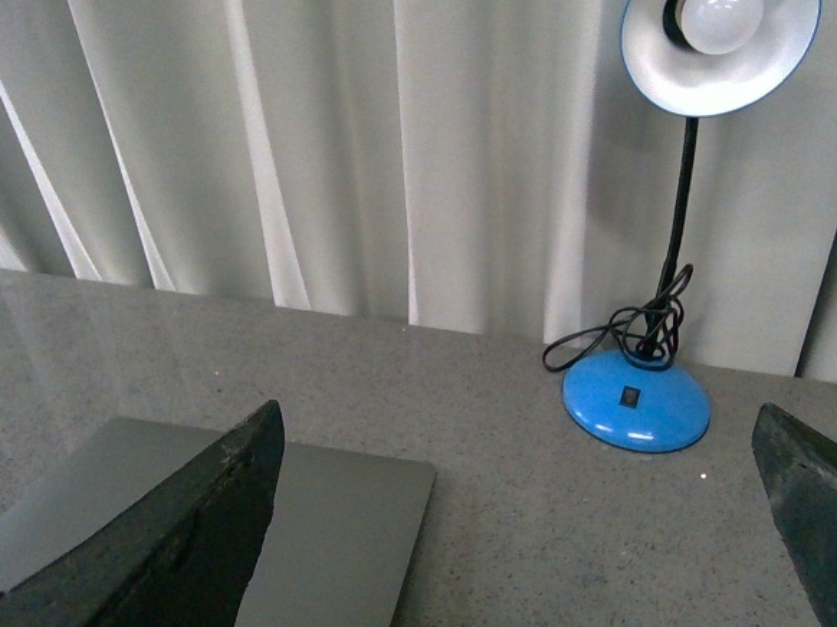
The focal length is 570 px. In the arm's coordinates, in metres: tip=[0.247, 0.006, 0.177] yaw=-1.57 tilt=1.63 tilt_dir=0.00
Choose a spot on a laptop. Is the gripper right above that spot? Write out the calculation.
Laptop: at (353, 514)
Spot straight below the gripper: below the image
Offset right in the image ≈ -0.095 m
Offset up in the image ≈ 0.231 m
Image right, in the arm's axes = (cos(yaw), sin(yaw)) = (cos(-1.57), sin(-1.57)) = (0.001, -1.000)
Image up, in the arm's axes = (-sin(yaw), cos(yaw)) = (1.000, 0.001)
Move = offset right × image right + offset up × image up = -0.095 × (0.001, -1.000) + 0.231 × (1.000, 0.001) = (0.231, 0.095) m
Goal = tip + move = (0.247, 0.006) + (0.231, 0.095) = (0.478, 0.101) m
Length of the move = √(0.231² + 0.095²) = 0.250 m
Lined up (within 0.02 m)? 0.250 ≥ 0.02, so no
